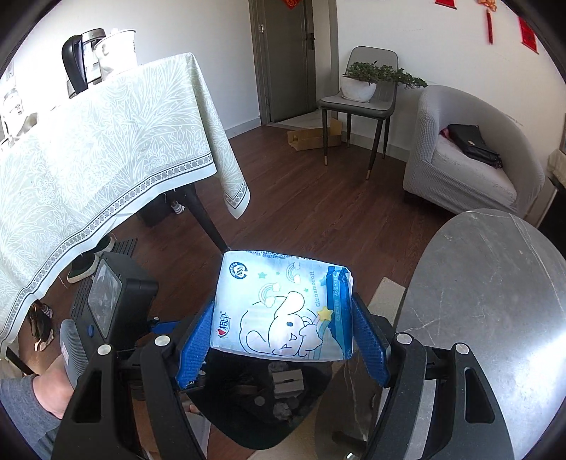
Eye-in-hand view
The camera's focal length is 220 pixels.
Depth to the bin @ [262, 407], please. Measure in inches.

approx. 18.0 inches

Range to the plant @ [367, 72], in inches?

approx. 32.0 inches

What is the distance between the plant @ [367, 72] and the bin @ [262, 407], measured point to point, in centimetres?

approx. 144.8 centimetres

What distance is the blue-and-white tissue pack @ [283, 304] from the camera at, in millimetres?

approx. 107 millimetres

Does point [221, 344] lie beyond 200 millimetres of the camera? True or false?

false

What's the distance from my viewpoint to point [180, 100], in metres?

approx. 0.325 metres

